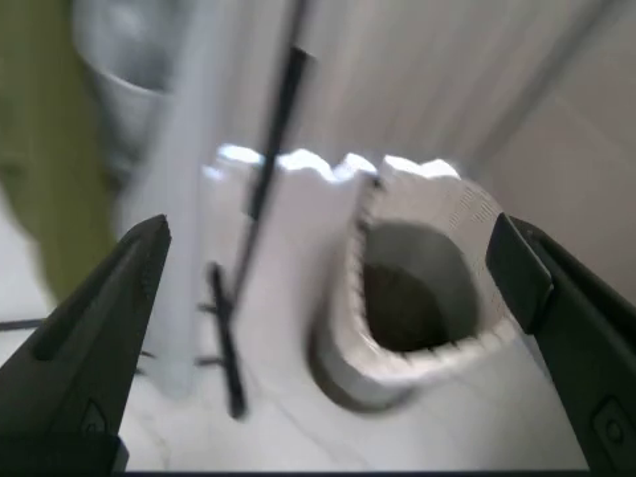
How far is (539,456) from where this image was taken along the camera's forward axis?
111.0cm

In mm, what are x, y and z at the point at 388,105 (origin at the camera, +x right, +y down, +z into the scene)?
(227, -429, 1385)

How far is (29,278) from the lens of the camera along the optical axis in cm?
101.1

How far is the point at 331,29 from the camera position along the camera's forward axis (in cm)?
116.8

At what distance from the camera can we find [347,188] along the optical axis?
1.569 metres

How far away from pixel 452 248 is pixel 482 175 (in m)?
0.656

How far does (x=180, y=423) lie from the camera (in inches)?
35.77

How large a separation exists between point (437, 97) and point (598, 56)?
43.8 centimetres

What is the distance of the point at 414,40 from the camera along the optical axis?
1.230m

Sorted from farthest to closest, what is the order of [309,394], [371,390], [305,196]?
[305,196] > [309,394] > [371,390]

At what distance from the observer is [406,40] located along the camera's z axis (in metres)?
1.227

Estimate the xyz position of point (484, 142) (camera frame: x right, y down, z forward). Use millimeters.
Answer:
(623, -362, 1630)

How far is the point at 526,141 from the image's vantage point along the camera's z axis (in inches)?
55.04

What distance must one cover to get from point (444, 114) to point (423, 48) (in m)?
0.288

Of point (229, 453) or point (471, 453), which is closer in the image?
point (229, 453)

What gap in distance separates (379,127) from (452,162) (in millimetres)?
384

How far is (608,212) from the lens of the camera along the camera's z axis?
1099mm

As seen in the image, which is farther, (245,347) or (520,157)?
(520,157)

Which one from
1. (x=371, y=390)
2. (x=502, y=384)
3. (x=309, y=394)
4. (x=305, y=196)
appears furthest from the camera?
(x=305, y=196)

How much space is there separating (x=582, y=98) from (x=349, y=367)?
102.4cm

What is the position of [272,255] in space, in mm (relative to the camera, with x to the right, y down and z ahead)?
(-135, 47, 1271)

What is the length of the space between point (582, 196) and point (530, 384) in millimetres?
547
